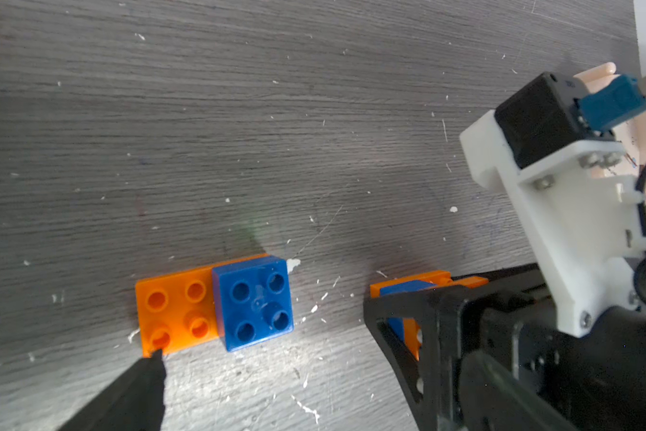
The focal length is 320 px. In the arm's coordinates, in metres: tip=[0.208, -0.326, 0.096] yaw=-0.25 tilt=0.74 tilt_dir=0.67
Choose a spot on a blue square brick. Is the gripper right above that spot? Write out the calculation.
Blue square brick: pixel (255, 304)
Where the gripper would land: (252, 333)
Gap right in the picture ≈ 0.002 m
Gap up in the picture ≈ 0.012 m
Picture right, in the arm's axes = (cos(yaw), sin(yaw)) = (cos(-0.25), sin(-0.25)) = (0.969, -0.247)
Picture up, in the arm's axes = (-sin(yaw), cos(yaw)) = (0.247, 0.969)
Move = gap right · picture right + gap up · picture up = 0.002 · (0.969, -0.247) + 0.012 · (0.247, 0.969) = (0.005, 0.011) m
Target = tip + move = (0.208, -0.326) + (0.005, 0.011) = (0.213, -0.315) m
Length of the move = √(0.005² + 0.011²) = 0.012 m
Lined up (within 0.02 m)? 0.012 < 0.02, so yes
